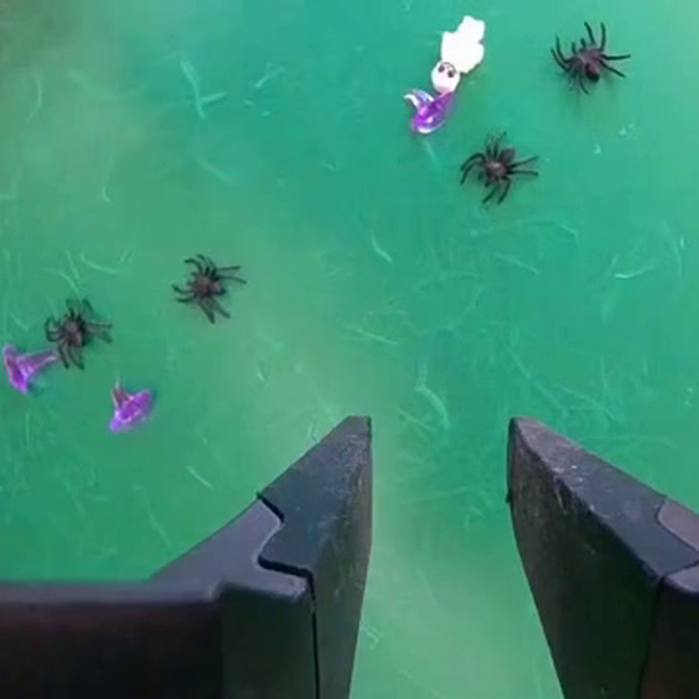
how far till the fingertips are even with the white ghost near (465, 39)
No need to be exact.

About 22 centimeters

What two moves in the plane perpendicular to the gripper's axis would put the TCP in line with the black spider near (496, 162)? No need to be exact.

Right 3 centimeters, up 3 centimeters

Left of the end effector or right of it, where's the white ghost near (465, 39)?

Right

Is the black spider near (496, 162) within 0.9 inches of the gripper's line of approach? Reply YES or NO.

NO

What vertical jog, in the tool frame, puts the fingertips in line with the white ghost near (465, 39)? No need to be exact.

Up 9 centimeters

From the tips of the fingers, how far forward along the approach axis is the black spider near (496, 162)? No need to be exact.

About 20 centimeters

